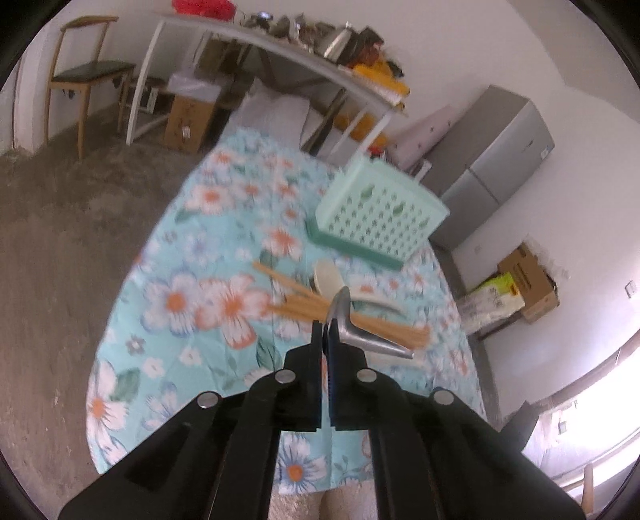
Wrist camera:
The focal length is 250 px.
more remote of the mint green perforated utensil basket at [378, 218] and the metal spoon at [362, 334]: The mint green perforated utensil basket
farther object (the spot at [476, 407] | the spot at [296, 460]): The spot at [476, 407]
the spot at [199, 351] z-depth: 16.7 centimetres
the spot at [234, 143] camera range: 40.2 centimetres
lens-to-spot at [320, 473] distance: 16.0 centimetres
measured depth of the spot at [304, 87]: 145.9 centimetres
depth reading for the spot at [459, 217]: 186.3 centimetres
